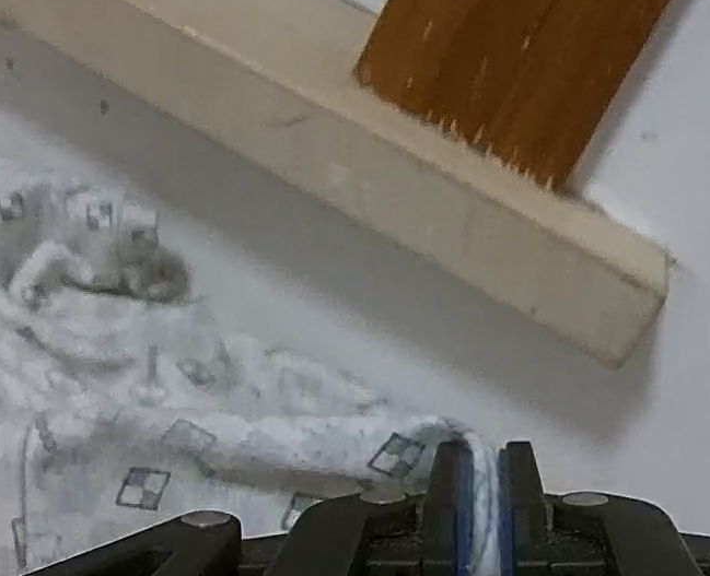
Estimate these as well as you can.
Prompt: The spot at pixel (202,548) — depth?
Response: Roughly 8.7 cm from the viewpoint.

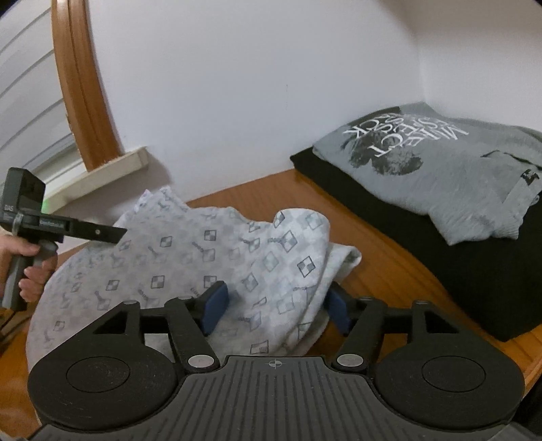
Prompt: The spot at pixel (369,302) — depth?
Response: Roughly 9.4 cm from the viewpoint.

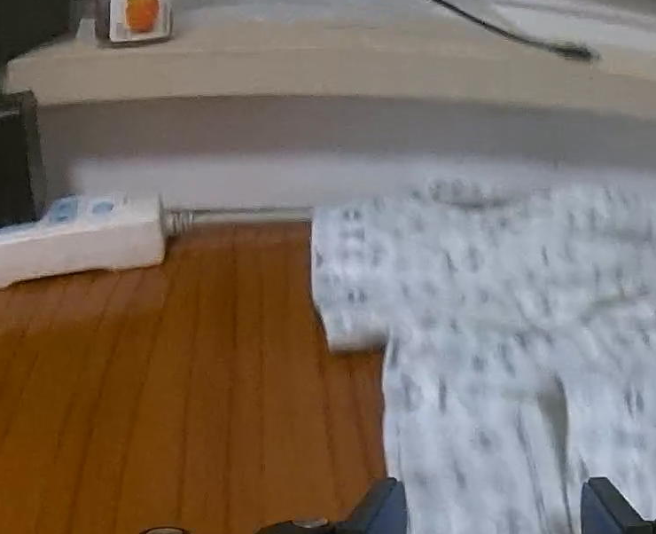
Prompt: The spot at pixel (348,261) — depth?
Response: Roughly 34.6 cm from the viewpoint.

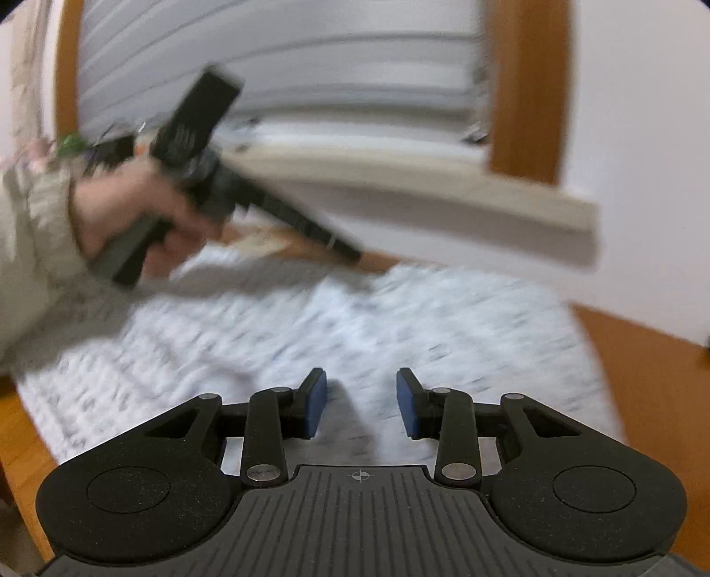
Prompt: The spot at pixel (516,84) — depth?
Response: Roughly 22.7 cm from the viewpoint.

